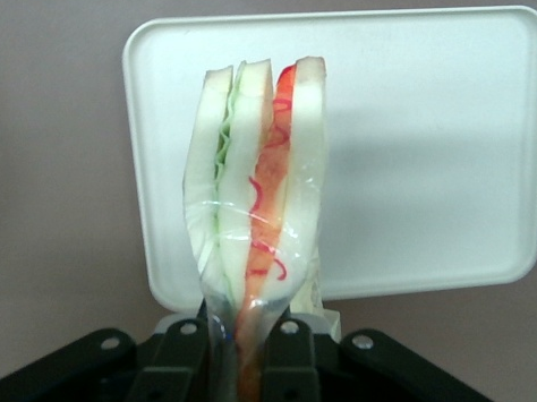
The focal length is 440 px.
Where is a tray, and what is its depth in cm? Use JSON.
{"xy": [439, 90], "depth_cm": 40.4}
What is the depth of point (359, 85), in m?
0.396
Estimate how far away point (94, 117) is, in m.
0.385
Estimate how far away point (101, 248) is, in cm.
40.6
